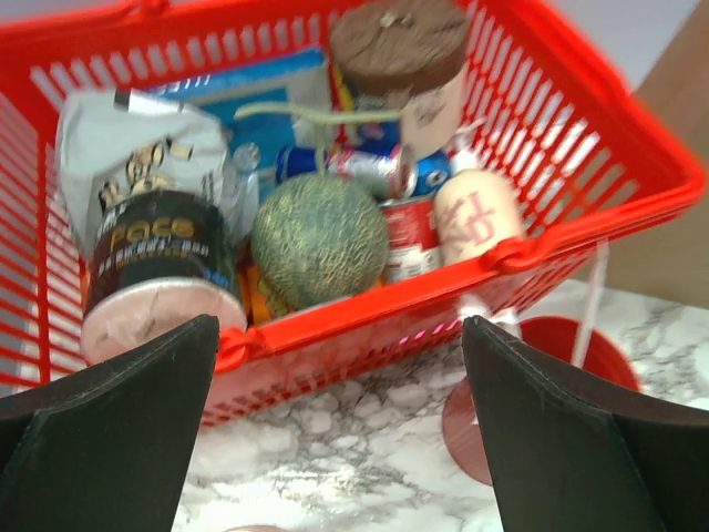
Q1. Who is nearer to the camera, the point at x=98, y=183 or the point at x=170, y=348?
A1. point at x=170, y=348

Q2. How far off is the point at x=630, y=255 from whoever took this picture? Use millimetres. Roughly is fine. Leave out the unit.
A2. 436

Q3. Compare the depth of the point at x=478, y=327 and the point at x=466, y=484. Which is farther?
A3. point at x=466, y=484

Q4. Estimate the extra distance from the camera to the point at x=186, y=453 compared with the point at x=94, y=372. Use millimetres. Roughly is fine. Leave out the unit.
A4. 29

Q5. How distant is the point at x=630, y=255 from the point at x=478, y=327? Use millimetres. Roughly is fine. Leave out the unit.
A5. 388

